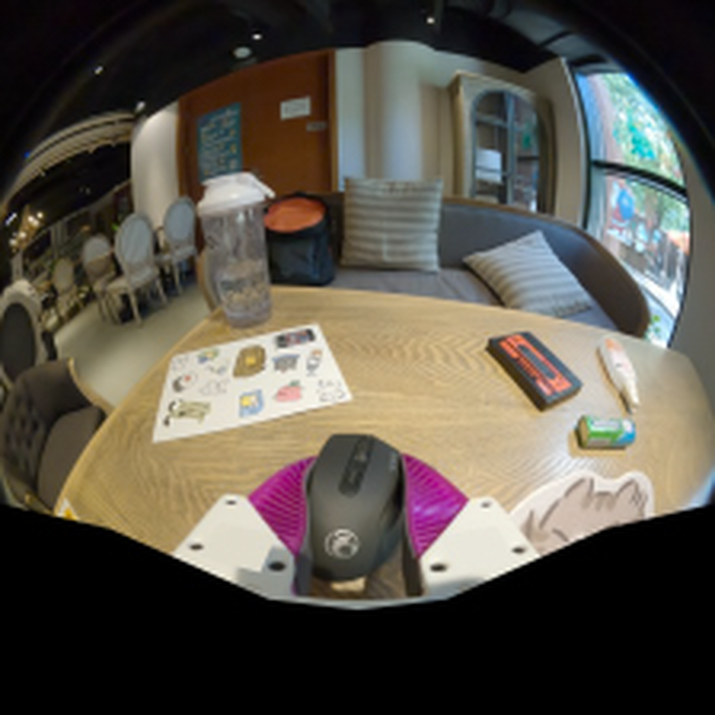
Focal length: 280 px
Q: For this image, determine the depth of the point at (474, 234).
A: 111.7 cm
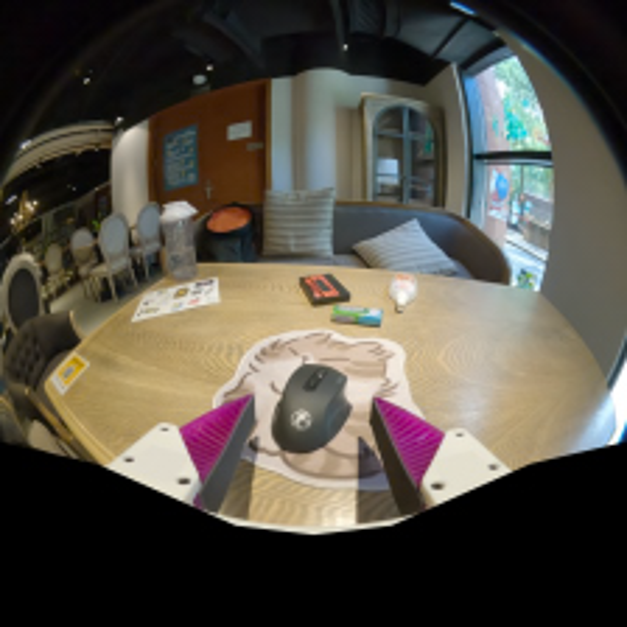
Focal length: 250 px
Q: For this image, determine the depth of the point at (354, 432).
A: 23.7 cm
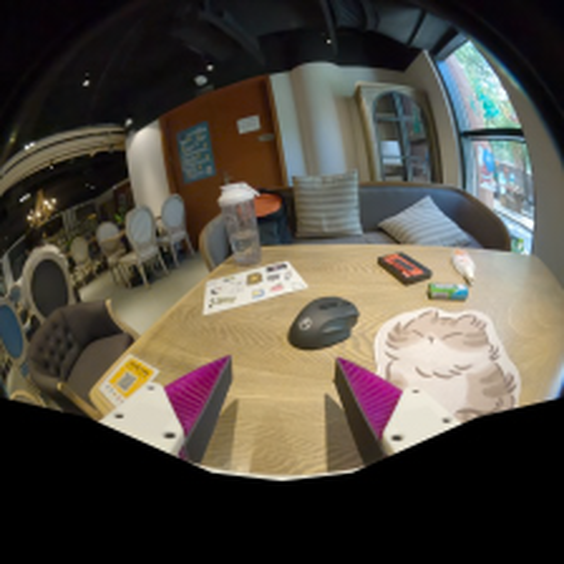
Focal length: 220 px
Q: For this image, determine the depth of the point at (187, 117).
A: 238.4 cm
